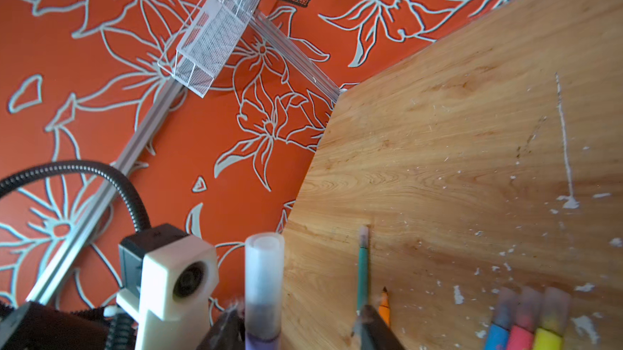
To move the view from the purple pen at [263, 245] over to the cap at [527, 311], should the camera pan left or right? right
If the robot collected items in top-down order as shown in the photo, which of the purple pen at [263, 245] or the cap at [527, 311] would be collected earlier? the purple pen
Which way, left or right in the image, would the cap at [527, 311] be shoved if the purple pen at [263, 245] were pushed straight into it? right
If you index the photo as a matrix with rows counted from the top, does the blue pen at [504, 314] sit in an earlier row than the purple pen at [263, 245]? no
